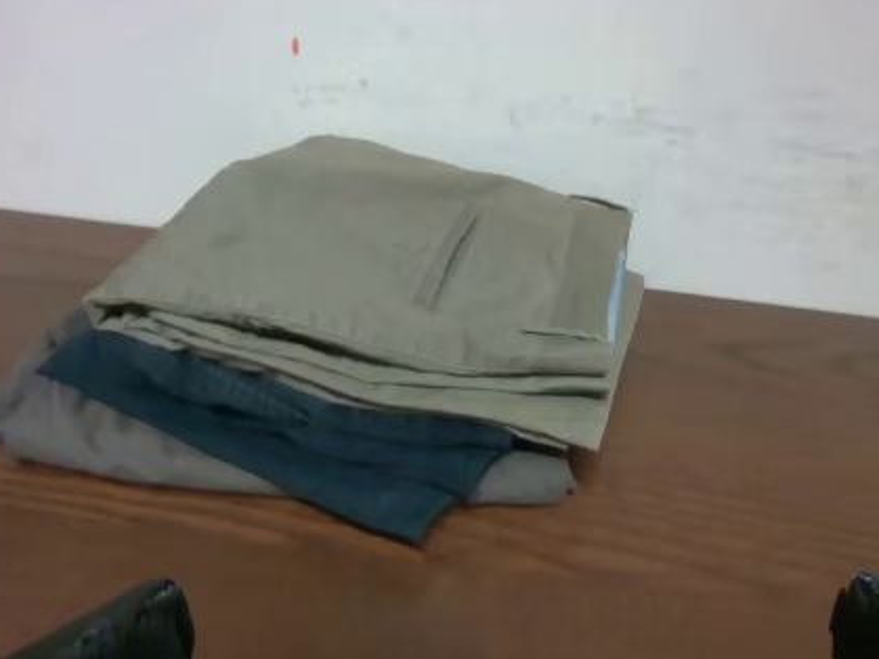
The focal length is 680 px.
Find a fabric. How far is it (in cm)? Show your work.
Position in the image: (380, 466)
Edges: (82, 393), (471, 489)
Span in the image = sqrt((471 - 82)**2 + (489 - 393)**2) = 401 px
True span ~ 20.6 cm
Distance from the camera = focal length * true span / span in the image = 680 * 20.6 / 401 = 34.9 cm
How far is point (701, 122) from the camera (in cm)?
54.7
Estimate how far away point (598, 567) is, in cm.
32.8
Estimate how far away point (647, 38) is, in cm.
51.7
